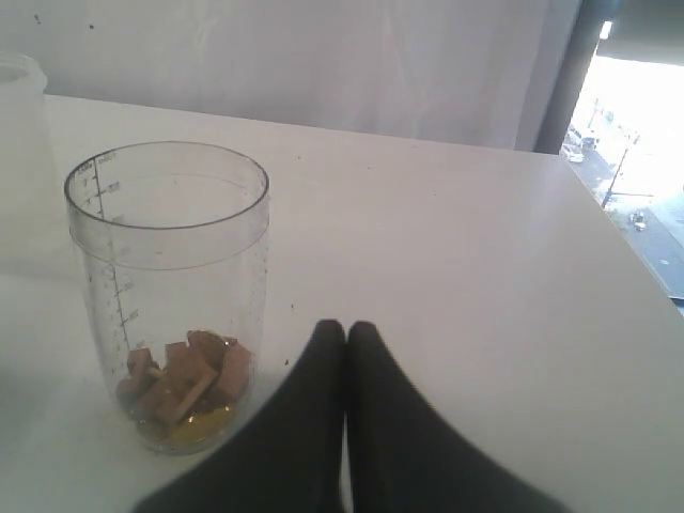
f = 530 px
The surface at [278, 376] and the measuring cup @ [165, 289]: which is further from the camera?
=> Measured from the camera, the farther of the surface at [278, 376] and the measuring cup @ [165, 289] is the surface at [278, 376].
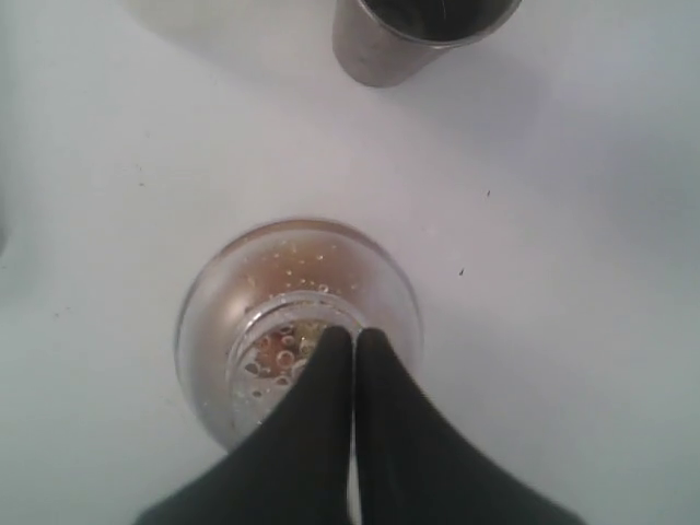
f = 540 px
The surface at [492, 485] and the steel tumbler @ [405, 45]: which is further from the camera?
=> Measured from the camera, the farther of the surface at [492, 485] and the steel tumbler @ [405, 45] is the steel tumbler @ [405, 45].
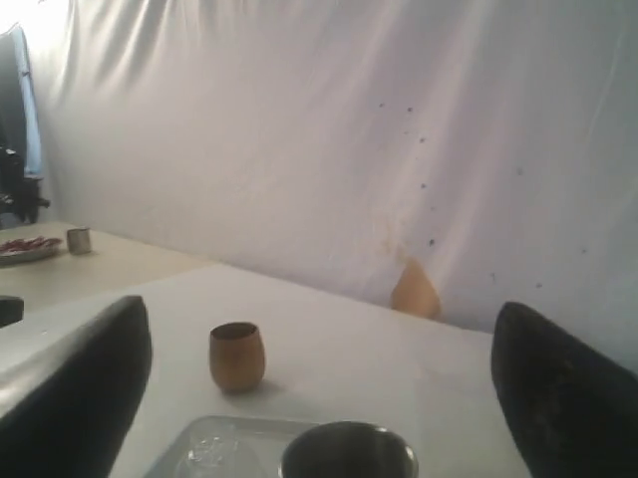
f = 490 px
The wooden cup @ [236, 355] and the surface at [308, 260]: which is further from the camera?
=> Measured from the camera, the farther of the wooden cup @ [236, 355] and the surface at [308, 260] is the surface at [308, 260].
